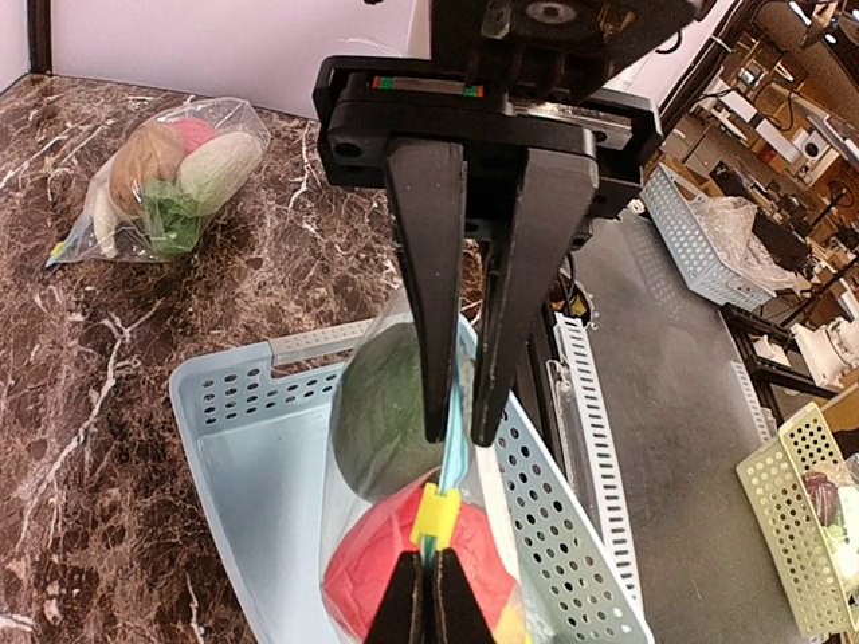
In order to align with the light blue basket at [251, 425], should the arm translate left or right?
Going by the photo, left.

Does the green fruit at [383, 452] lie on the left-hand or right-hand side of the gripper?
I'm going with left.

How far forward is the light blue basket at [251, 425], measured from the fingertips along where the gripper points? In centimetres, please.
19 cm from the fingertips.

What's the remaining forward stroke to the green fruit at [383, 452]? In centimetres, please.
It's 6 cm.

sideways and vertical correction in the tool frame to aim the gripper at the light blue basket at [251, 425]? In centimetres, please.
Shift 12 cm left and 11 cm down.

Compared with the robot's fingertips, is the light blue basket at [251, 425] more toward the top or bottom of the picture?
The light blue basket at [251, 425] is closer to the top edge than the robot's fingertips.

